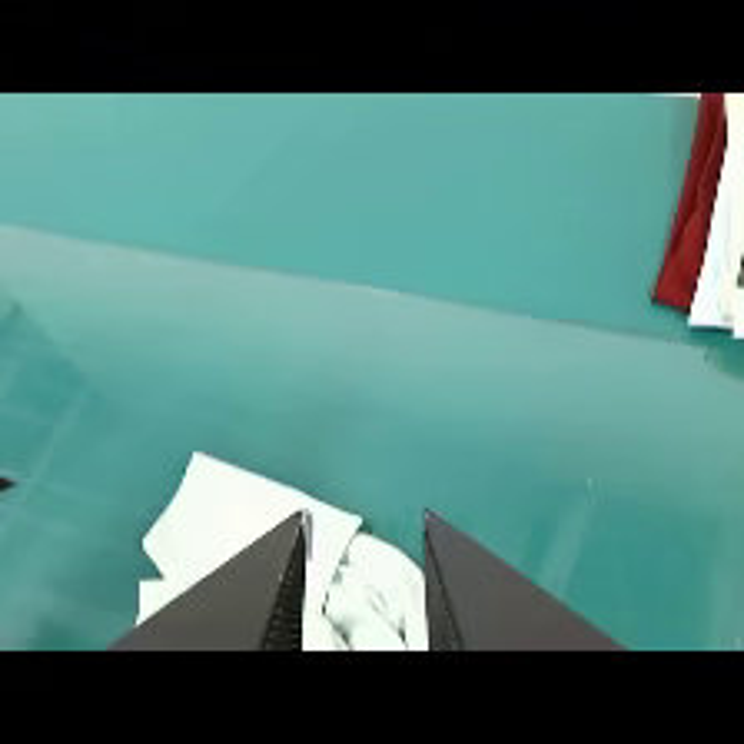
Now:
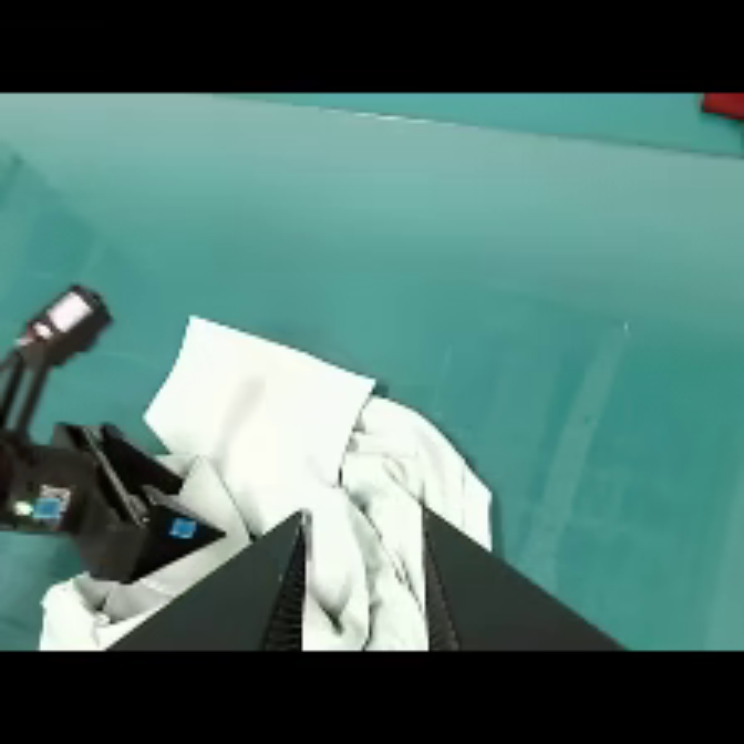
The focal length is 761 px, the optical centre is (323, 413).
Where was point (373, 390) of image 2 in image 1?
[360, 527]
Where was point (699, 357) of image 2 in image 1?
[653, 511]
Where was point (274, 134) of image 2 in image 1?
[280, 298]
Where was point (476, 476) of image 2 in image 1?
hidden
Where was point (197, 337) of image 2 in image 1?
[199, 469]
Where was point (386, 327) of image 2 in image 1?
[373, 470]
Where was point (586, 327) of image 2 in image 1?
[552, 479]
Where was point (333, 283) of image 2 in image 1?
[327, 429]
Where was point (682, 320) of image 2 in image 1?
[637, 478]
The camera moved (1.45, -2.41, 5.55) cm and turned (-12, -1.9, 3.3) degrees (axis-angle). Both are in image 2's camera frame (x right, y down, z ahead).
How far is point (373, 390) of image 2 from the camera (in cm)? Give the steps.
Same point in image 1: (360, 527)
Lens distortion: small
Corrected for the turn = (360, 527) rotated by (12, 1.9, -3.3) degrees = (387, 364)
Shift in y = 364 − 390 = -26 px
Pixels from centre = 364 − 413 = -49 px
Depth = (focal length × move down − pixels from centre × move ahead) / shift = (761 × (-2.41) − (-49) × 5.55) / (-26) = (-1834.01 − (-271.95)) / (-26) = -1562.06 / (-26) = 60.1 cm
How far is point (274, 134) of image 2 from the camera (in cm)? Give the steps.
Same point in image 1: (280, 298)
Lens distortion: small
Corrected for the turn = (280, 298) rotated by (12, 1.9, -3.3) degrees = (292, 130)
Shift in x = 292 − 274 = 18 px
Pixels from centre = 292 − 323 = -31 px
Depth = (focal length × move right − pixels from centre × move ahead) / shift = (761 × 1.45 − (-31) × 5.55) / 18 = (1103.45 − (-172.05)) / 18 = 1275.5 / 18 = 70.9 cm
